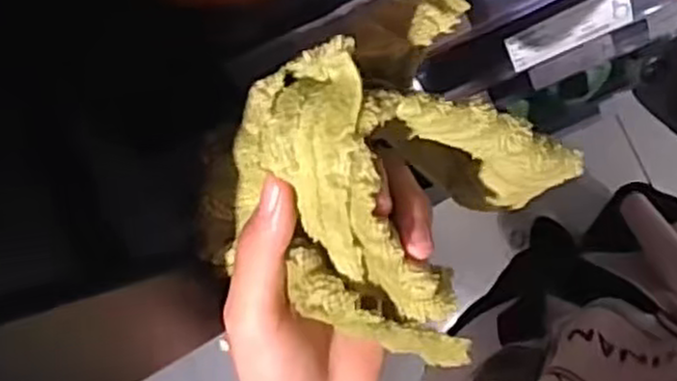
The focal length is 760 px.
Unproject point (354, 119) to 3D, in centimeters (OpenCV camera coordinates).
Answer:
(0.5, -2.0, 21.6)

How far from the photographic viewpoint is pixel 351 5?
0.992 feet

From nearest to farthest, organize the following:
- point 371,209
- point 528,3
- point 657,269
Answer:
point 371,209 < point 528,3 < point 657,269

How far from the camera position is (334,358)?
11.65 inches

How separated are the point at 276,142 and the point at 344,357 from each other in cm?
10.4

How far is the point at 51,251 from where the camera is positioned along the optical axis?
34.5 cm

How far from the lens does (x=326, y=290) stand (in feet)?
0.850

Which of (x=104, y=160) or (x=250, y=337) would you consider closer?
(x=250, y=337)

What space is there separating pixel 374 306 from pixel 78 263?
0.560 ft

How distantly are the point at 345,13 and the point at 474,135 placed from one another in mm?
79

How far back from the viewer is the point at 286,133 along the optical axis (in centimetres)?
23.2

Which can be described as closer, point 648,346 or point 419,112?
point 419,112

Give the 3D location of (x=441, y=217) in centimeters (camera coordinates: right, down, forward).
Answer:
(17.7, 4.7, 130.0)

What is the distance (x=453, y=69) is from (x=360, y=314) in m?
0.356

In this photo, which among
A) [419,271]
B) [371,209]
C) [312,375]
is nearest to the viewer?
[371,209]

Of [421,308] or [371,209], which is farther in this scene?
[421,308]

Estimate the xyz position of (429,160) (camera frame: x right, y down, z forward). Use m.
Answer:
(0.043, -0.014, 0.355)

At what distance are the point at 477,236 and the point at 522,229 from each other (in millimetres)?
79

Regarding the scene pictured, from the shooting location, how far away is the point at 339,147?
0.218m

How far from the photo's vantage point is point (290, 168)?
0.238 meters

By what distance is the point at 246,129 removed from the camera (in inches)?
9.65

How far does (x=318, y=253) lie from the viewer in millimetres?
266
